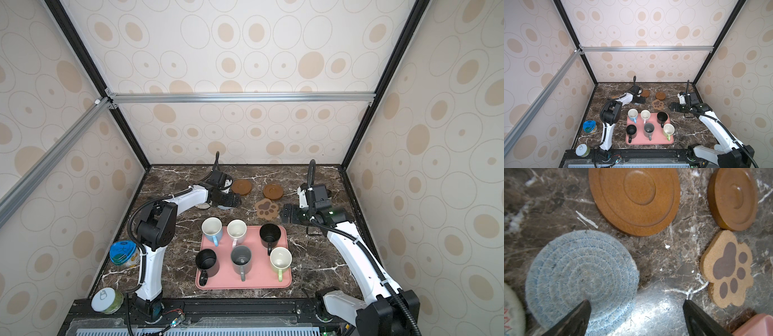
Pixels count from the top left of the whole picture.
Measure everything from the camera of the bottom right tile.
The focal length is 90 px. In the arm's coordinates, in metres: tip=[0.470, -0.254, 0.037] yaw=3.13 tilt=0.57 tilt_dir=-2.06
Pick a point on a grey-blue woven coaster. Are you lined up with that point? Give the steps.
Grey-blue woven coaster: at (581, 275)
Going straight down, the gripper lands at: (632, 299)
Offset right in the image ≈ -0.053 m
Offset up in the image ≈ 0.028 m
Image right, in the arm's axes = (cos(yaw), sin(yaw)) = (cos(3.13), sin(3.13)) = (-1.000, 0.012)
Image up, in the arm's axes = (-sin(yaw), cos(yaw)) = (-0.012, -1.000)
Move = offset right × image right + offset up × image up = -0.053 × (-1.000, 0.012) + 0.028 × (-0.012, -1.000) = (0.053, -0.029) m
Target = tip + move = (0.470, -0.254) + (0.053, -0.029) = (0.523, -0.283) m
Distance to move = √(0.053² + (-0.029)²) = 0.060 m
Lined up (within 0.02 m)? 0.060 ≥ 0.02, so no
